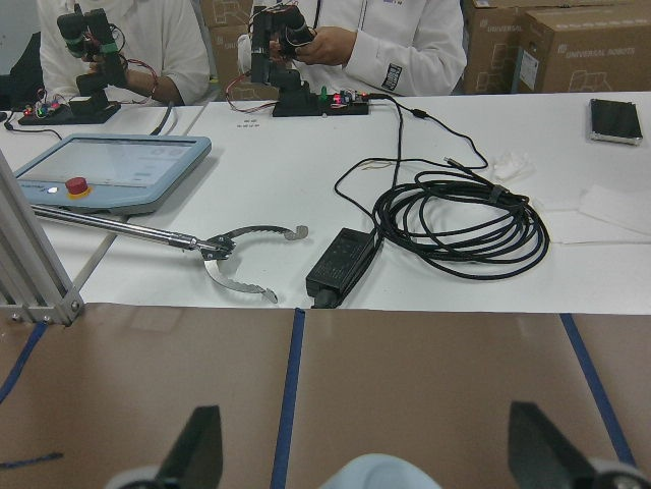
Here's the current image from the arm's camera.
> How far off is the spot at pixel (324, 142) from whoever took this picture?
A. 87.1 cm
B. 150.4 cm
A
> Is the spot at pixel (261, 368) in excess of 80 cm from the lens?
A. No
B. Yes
A
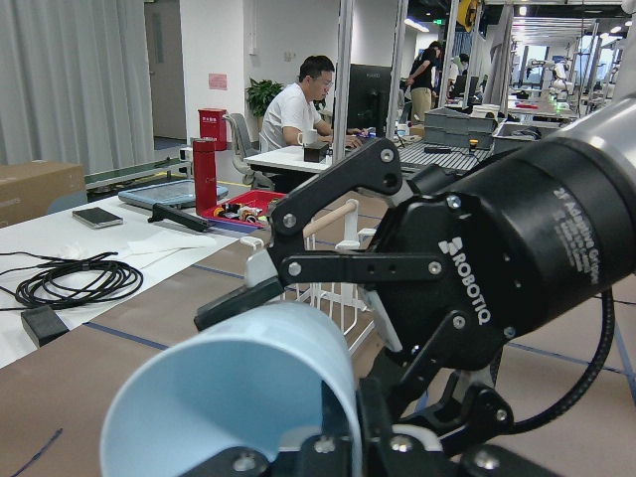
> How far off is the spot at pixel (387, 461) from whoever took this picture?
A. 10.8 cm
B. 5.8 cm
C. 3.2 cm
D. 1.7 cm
A
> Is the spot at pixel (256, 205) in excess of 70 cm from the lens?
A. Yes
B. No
A
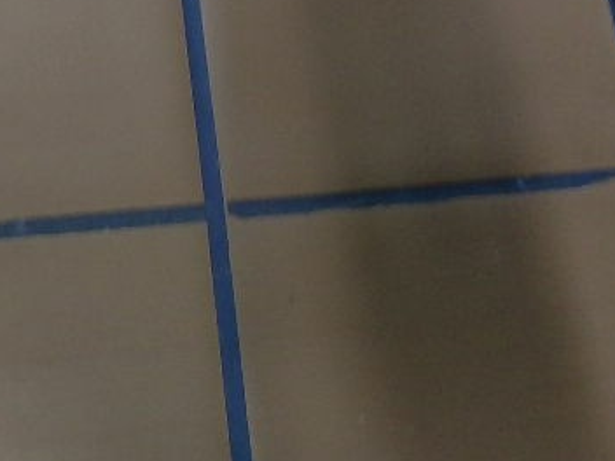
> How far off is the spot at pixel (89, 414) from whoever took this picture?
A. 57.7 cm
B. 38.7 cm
B
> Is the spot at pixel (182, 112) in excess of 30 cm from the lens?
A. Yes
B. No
A
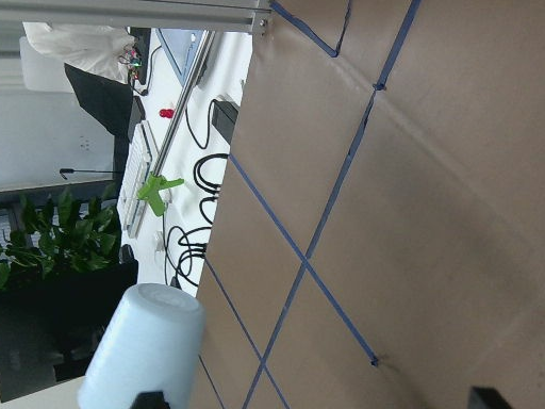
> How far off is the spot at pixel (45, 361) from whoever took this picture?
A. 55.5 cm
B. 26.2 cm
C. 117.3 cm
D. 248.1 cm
C
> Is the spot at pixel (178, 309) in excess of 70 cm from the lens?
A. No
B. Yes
A
